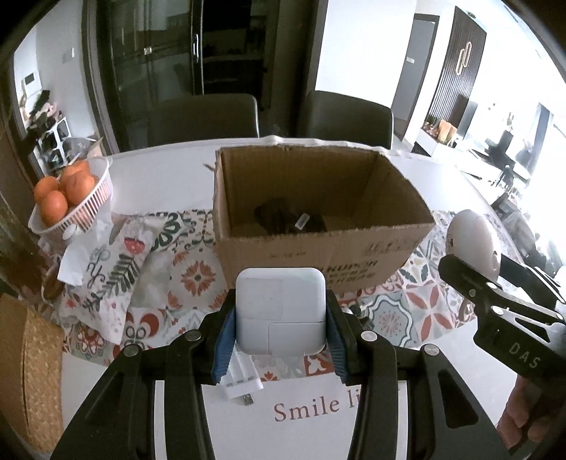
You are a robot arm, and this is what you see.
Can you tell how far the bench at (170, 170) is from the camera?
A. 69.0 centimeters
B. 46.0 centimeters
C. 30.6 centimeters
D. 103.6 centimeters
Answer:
B.
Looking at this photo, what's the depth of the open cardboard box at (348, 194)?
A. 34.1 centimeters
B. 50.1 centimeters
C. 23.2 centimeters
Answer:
A.
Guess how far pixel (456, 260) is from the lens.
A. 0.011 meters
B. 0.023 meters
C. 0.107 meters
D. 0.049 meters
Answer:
C.
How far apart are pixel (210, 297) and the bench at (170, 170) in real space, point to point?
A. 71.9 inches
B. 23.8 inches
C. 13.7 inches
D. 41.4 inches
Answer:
C.
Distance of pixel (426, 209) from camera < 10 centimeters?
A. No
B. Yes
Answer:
A.
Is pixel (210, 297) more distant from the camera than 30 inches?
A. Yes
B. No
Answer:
B.
